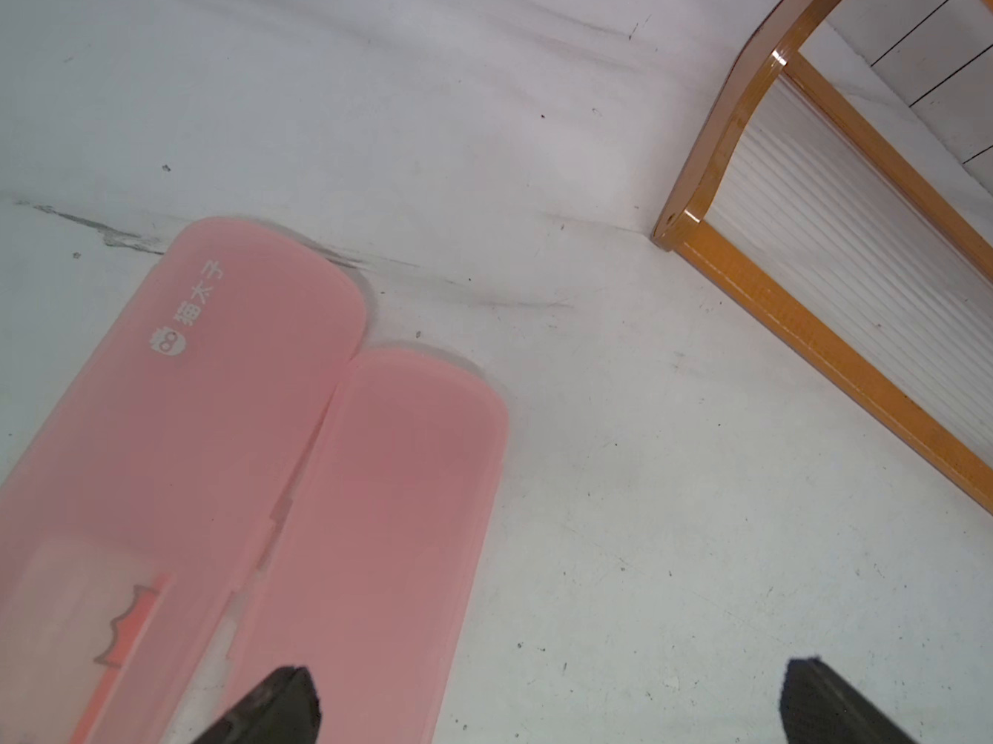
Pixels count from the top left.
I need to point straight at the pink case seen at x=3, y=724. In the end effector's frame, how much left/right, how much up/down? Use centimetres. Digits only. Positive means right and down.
[-15.7, 5.9]
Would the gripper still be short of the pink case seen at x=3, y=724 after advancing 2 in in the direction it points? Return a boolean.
False
